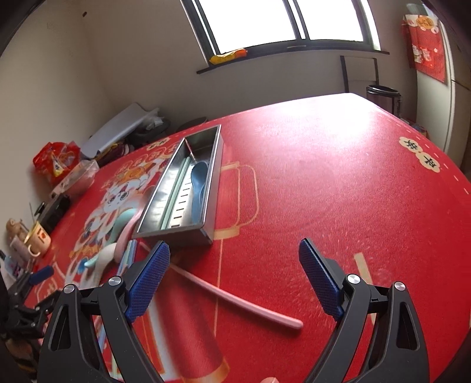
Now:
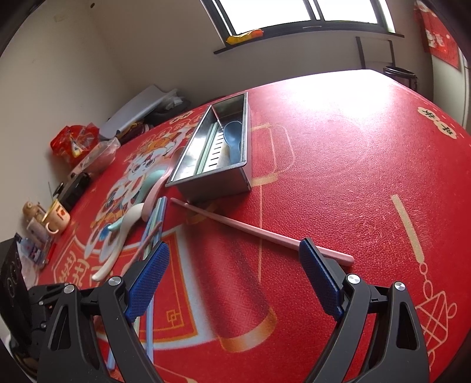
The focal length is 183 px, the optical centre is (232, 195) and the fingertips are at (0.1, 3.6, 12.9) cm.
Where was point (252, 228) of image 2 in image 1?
[209, 286]
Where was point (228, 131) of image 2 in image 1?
[195, 175]
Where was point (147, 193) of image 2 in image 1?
[120, 232]
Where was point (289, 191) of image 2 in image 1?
[248, 248]
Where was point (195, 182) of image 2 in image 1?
[158, 237]
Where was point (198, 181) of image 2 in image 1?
[161, 236]
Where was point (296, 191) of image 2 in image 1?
[256, 248]
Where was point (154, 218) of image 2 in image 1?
[125, 261]
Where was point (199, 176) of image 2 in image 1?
[162, 232]
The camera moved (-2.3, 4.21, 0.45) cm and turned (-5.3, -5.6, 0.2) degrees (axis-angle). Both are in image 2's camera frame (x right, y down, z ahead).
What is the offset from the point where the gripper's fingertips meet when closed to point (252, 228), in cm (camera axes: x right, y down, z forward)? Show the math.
Match in image 1: (209, 286)
Lens distortion: too large to triangulate
Depth by eye ≈ 15.9 cm
Right of the camera = (x − centre x) × depth ÷ focal length = (252 − 232) × 15.9 ÷ 183 = 1.7 cm
Down from the camera = (y − centre y) × depth ÷ focal length = (228 − 195) × 15.9 ÷ 183 = 2.9 cm
Offset = (right, down, depth) − fingertips = (1.7, 2.9, 15.9) − (0.1, 3.6, 12.9) = (1.6, -0.7, 3.0) cm
Would the fingertips close on that exact spot? no
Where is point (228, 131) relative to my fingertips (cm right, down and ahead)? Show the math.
Match in image 1: (195, 175)
Lens distortion: too large to triangulate
Depth by eye ≈ 29.1 cm
Right of the camera ≈ -0.6 cm
Down from the camera ≈ -10.8 cm
Offset = (right, down, depth) − fingertips = (-0.6, -10.8, 29.1) − (0.1, 3.6, 12.9) = (-0.7, -14.4, 16.2) cm
Would the fingertips close on that exact spot? no
